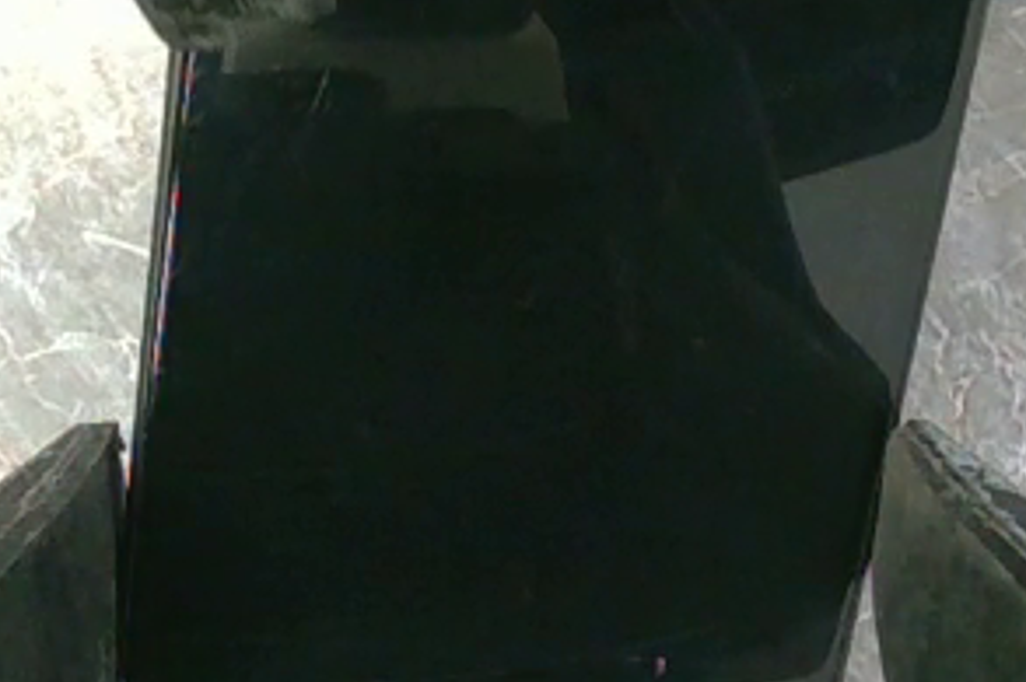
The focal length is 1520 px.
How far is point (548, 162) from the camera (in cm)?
13.5
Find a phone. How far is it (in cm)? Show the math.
Location: (558, 190)
Endpoints: (155, 254), (896, 402)
Span in pixels = √((896 - 155)² + (402 - 254)²) = 756 px
Physical span ≈ 7.0 cm
Distance = focal length × physical span / span in pixels = 1520 × 7.0 / 756 = 14.1 cm
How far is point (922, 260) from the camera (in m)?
0.141
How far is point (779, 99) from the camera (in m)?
0.136
